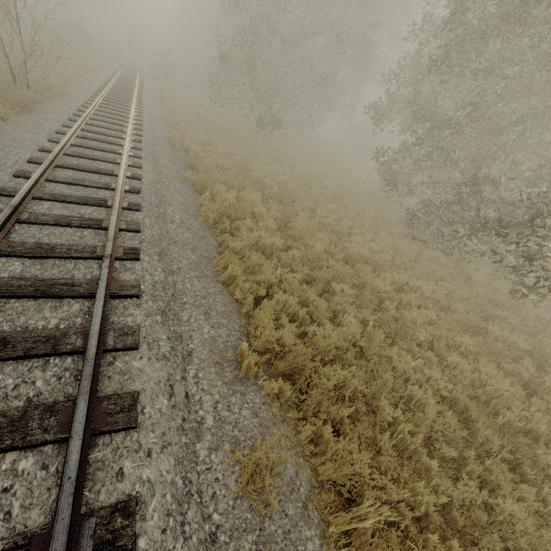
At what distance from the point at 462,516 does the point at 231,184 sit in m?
10.8

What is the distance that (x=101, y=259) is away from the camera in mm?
4652

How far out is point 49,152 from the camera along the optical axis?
748cm

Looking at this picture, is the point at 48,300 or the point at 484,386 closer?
the point at 48,300

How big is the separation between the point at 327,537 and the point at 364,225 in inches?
427

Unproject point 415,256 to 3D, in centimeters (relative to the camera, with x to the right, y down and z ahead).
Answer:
(546, -72, 1076)

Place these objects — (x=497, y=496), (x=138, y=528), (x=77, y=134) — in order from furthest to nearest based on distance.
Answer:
(x=77, y=134), (x=497, y=496), (x=138, y=528)

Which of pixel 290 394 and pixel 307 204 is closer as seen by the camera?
pixel 290 394

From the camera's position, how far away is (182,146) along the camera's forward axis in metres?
12.6

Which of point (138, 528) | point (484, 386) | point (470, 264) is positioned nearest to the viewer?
point (138, 528)

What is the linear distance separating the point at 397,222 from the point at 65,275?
505 inches

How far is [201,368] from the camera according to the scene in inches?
147

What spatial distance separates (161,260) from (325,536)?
15.3 ft

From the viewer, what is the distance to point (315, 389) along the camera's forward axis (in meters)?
3.90

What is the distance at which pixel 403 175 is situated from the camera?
1373cm

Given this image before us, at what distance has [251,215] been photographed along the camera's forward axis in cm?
900

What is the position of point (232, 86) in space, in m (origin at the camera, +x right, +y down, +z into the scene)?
(-3.53, -15.35, 22.38)

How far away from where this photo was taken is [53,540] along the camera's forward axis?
190 centimetres

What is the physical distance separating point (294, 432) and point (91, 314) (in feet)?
10.5

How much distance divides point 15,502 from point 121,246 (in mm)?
3765

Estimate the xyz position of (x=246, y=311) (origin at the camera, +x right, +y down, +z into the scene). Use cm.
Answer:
(-57, 70, 540)

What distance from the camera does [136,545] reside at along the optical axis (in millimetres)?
2154

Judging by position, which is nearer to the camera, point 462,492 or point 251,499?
point 251,499
